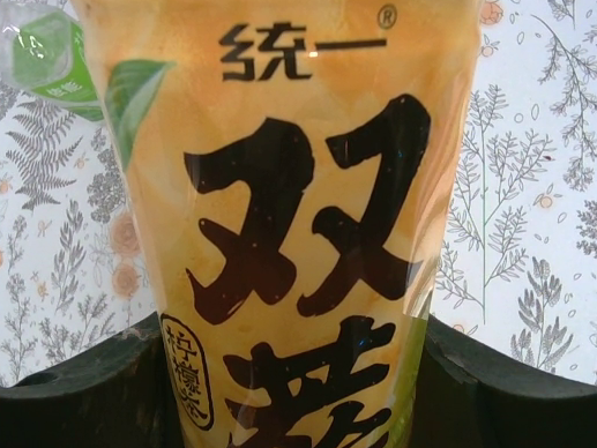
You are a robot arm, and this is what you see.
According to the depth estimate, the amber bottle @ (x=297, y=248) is 2.8 in from the camera.
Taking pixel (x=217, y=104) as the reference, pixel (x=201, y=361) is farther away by 0.8 in.
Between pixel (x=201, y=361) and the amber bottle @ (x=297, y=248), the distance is 1.2 in.
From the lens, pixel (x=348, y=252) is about 2.9 in away.
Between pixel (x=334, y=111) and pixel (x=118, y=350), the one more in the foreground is pixel (x=334, y=111).
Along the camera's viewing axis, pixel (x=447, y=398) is 3.2 in out.
